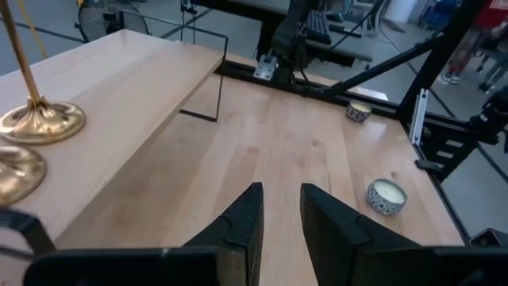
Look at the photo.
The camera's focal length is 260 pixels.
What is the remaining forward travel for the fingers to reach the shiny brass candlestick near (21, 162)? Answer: approx. 8.7 centimetres
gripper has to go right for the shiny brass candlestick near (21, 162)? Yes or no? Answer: no
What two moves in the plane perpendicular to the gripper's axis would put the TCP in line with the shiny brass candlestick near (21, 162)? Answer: left 19.5 centimetres, down 2.6 centimetres
